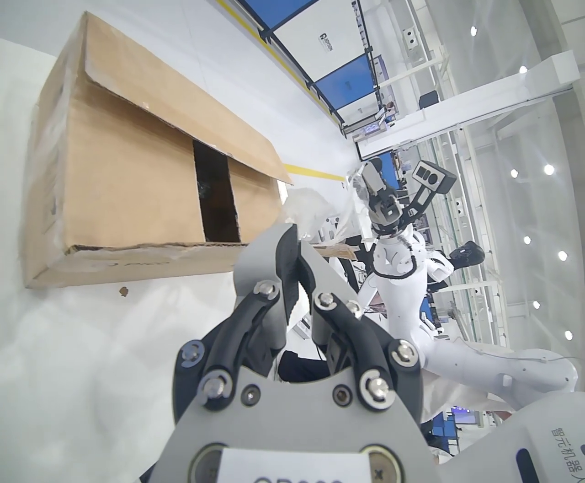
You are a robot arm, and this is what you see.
1. Estimate the real-world distance between point (324, 11) and point (375, 24). Reply in plain English.
roughly 5.3m
2. Estimate how far from the lens point (459, 364) is. Reply in plain English.
Approximately 0.5m.
3. I'd like to know which is nearer the camera: point (495, 233) or point (347, 142). Reply in plain English.
Point (347, 142) is closest.
4. Compared with point (439, 79), is point (324, 11) farther from the camera?
no
5. Estimate the camera's range to point (375, 24). Reply in plain English.
Somewhere near 5.8m.
6. Please report the distance between the lens and point (353, 108). Reply in plain English.
It's 4.9m away.
7. Find the real distance, not the image one, between point (495, 233) and point (347, 142). Reply in plain English.
My estimate is 5.9m.
